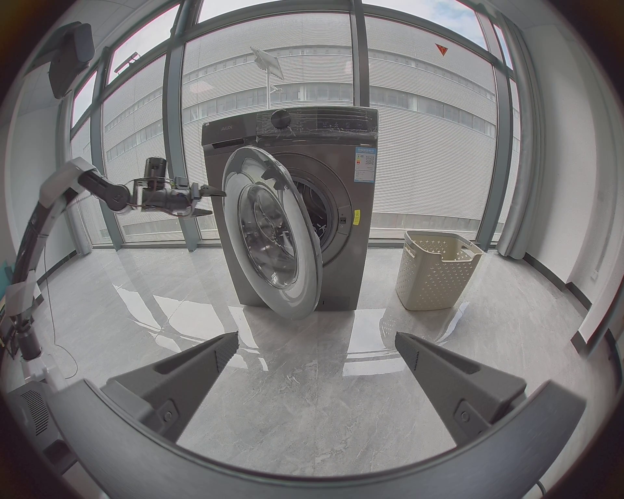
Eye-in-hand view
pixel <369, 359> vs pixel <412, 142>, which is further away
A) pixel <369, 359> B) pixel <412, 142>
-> B) pixel <412, 142>
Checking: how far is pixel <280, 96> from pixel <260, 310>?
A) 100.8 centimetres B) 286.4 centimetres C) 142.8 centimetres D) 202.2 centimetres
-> C) 142.8 centimetres
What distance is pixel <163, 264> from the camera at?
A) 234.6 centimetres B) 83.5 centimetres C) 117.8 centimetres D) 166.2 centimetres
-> C) 117.8 centimetres
